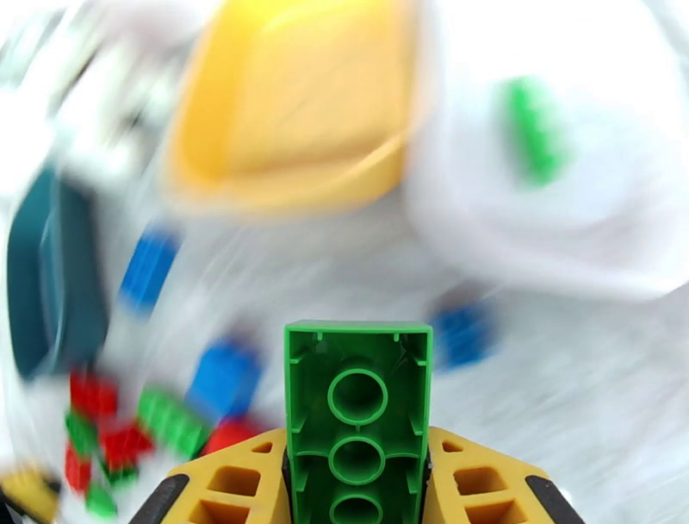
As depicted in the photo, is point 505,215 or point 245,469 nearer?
point 245,469

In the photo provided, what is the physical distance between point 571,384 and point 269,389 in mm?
190

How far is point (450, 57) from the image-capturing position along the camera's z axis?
0.198 meters

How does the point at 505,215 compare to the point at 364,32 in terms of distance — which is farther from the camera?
the point at 364,32

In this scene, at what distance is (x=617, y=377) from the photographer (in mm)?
167

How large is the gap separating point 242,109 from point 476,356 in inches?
10.10

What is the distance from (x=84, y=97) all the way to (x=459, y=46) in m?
0.316

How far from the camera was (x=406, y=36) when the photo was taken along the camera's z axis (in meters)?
0.249

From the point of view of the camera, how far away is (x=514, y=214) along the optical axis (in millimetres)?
203

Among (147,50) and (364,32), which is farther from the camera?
(147,50)

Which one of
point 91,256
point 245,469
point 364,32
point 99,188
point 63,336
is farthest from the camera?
point 99,188

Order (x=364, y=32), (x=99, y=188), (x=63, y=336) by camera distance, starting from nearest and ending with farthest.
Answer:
1. (x=63, y=336)
2. (x=364, y=32)
3. (x=99, y=188)

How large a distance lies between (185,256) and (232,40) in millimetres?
196

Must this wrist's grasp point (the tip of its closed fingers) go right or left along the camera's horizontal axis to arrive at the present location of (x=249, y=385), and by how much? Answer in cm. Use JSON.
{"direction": "left", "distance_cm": 6.7}

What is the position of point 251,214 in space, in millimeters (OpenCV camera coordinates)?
(-74, -37, 256)

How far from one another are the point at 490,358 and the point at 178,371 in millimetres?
221

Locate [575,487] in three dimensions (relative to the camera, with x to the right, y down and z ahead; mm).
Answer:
(139, 138, 158)

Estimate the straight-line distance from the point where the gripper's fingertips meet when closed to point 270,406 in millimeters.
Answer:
150

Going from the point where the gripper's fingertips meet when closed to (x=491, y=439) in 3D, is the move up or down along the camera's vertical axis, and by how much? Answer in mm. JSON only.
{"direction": "down", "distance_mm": 53}

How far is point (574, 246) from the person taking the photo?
0.618 ft

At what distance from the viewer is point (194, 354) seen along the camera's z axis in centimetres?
24.6

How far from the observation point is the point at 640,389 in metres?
0.159

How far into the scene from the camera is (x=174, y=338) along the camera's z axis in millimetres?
254

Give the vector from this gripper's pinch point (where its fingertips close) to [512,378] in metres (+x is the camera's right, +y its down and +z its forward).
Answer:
(0.089, 0.016, 0.097)

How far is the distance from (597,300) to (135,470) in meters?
0.385

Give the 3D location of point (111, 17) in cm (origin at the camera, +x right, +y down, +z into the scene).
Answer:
(-28.6, -29.1, 26.5)

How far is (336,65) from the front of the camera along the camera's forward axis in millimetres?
261
